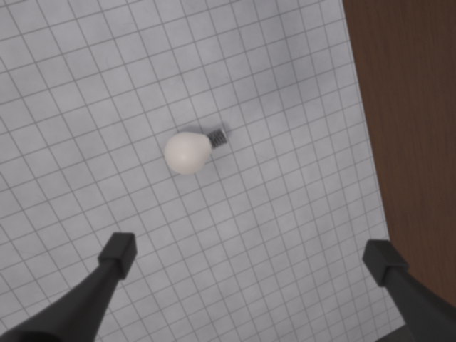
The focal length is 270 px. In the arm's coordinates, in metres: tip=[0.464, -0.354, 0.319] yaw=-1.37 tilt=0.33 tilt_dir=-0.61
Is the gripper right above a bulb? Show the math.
Bulb: at (192, 149)
Spot straight below the gripper: (188, 155)
Error right in the image: about 0.006 m
Error up in the image: about 0.008 m
Image right, in the arm's axes = (cos(yaw), sin(yaw)) = (cos(-1.37), sin(-1.37)) = (0.199, -0.980)
Image up, in the arm's axes = (-sin(yaw), cos(yaw)) = (0.980, 0.199)
Move = error right * image right + error up * image up = 0.006 * (0.199, -0.980) + 0.008 * (0.980, 0.199) = (0.009, -0.004) m
Goal = tip + move = (0.464, -0.354) + (0.009, -0.004) = (0.473, -0.358) m
Length of the move = sqrt(0.009^2 + (-0.004)^2) = 0.010 m
Lined up (within 0.02 m)? 0.010 < 0.02, so yes
